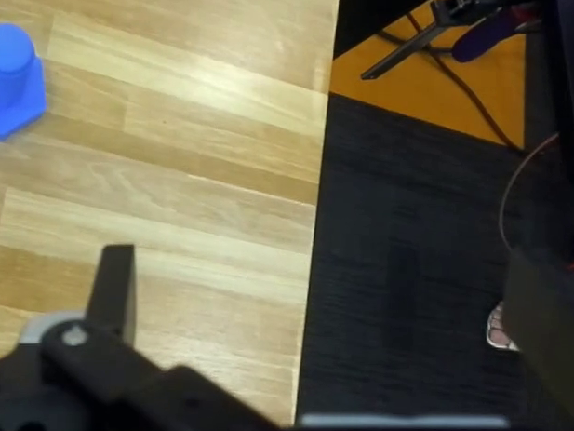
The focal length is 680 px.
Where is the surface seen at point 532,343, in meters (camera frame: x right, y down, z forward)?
(0.052, 0.027, 0.157)

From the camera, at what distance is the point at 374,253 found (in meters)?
1.327

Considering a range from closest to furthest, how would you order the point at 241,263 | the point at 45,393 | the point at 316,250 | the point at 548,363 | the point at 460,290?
the point at 45,393, the point at 548,363, the point at 241,263, the point at 316,250, the point at 460,290

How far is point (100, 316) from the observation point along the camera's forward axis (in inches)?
4.78

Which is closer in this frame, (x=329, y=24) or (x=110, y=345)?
(x=110, y=345)

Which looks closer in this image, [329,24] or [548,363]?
[548,363]

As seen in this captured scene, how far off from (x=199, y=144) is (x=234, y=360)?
0.366ft

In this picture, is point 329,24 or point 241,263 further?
point 329,24

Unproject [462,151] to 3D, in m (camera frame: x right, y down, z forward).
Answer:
(0.359, -0.135, 1.471)

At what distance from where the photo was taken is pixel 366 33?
895mm

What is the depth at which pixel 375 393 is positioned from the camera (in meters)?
1.283

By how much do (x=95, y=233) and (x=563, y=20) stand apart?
0.372 m

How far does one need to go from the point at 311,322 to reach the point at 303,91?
89.1 centimetres

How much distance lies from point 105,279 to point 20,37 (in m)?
0.167

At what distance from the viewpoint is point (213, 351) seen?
0.339 m

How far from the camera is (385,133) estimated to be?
1381mm

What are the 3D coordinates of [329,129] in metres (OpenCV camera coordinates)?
(0.079, -0.164, 1.318)

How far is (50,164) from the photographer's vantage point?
31.4 cm

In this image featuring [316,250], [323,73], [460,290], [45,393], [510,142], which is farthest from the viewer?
[510,142]

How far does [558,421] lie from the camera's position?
1.476 m

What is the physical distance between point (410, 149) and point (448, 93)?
6.64 inches

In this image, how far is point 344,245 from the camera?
4.257ft
